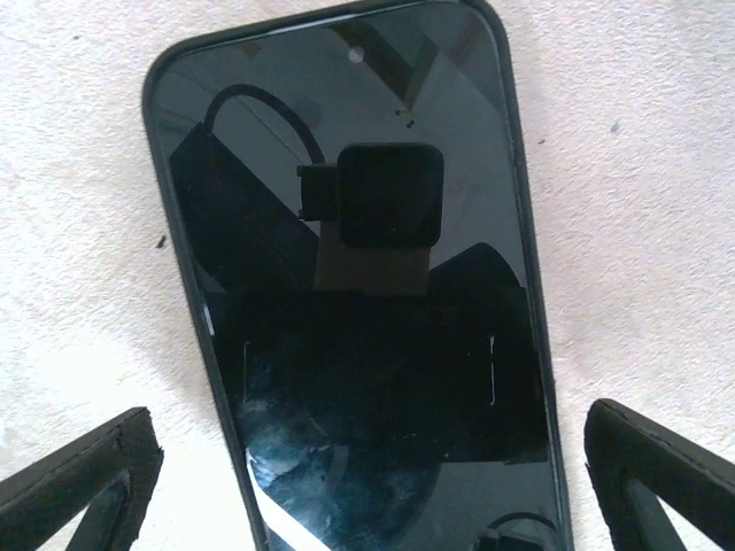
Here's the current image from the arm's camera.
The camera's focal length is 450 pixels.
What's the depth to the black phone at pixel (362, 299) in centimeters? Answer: 9.8
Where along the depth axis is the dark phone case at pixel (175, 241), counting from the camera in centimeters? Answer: 10.0
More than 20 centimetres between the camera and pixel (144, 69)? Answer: no
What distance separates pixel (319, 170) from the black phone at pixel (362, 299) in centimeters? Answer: 2.9
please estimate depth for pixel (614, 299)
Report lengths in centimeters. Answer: 10.6
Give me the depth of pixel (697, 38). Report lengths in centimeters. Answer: 9.8
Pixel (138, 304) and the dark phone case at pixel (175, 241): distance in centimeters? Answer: 1.9
